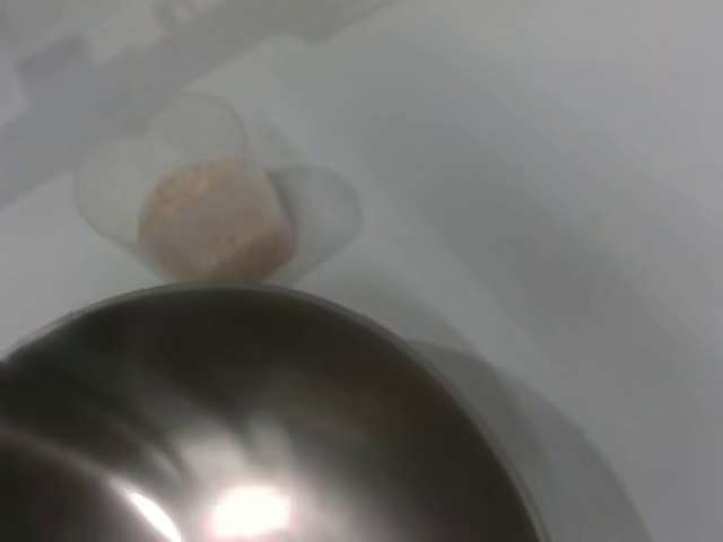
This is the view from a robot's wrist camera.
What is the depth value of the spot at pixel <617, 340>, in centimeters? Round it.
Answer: 27
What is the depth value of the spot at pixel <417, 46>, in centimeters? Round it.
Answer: 36
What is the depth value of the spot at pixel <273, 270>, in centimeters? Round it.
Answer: 32
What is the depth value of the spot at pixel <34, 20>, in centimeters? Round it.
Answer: 44
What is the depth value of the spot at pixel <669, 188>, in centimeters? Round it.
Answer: 30
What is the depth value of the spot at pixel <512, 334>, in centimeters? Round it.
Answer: 28
